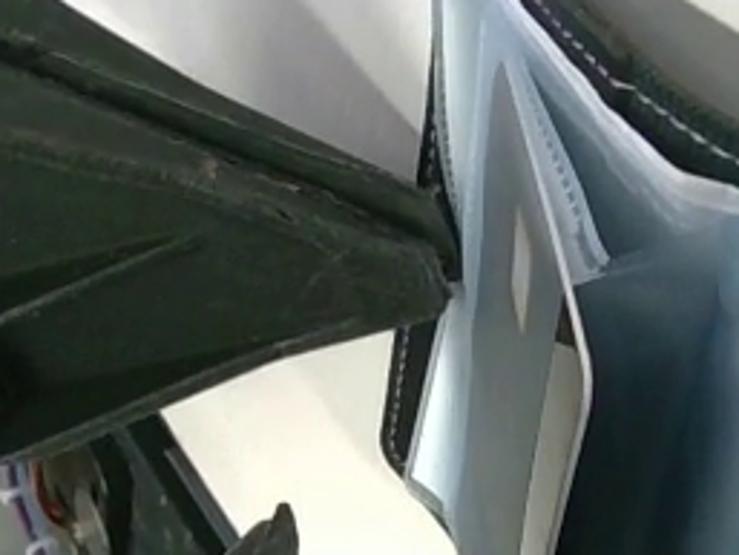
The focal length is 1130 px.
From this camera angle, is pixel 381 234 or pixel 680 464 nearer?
pixel 680 464

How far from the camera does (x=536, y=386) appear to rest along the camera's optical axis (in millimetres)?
128

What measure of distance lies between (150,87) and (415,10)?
0.041m

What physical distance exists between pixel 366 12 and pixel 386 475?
86 mm

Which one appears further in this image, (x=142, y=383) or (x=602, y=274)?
(x=142, y=383)

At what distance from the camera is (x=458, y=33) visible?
14.8 cm

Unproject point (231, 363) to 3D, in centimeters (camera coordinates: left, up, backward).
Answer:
(2.1, -1.3, -17.5)

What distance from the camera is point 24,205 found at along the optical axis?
0.163 meters

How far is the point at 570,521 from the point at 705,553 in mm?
16

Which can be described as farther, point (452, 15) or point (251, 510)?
point (251, 510)

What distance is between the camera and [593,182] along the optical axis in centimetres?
12.5

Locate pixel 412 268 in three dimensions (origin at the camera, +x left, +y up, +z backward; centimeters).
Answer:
(-0.6, 0.1, -16.3)

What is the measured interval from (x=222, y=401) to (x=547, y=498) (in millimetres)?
172

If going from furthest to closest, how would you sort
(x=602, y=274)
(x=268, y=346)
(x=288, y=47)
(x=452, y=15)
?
(x=288, y=47)
(x=268, y=346)
(x=452, y=15)
(x=602, y=274)

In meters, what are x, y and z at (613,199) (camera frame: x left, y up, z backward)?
(-0.027, 0.008, -0.122)

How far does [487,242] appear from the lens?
0.148m

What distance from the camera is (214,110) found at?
0.548 ft

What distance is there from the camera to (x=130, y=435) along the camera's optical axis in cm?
37.1

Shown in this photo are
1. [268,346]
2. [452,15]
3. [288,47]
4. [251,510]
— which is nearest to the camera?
[452,15]

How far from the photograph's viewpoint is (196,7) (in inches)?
9.63

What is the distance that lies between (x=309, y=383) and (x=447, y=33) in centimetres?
10.5

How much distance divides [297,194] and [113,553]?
0.879ft

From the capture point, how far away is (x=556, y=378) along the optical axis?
0.120 m
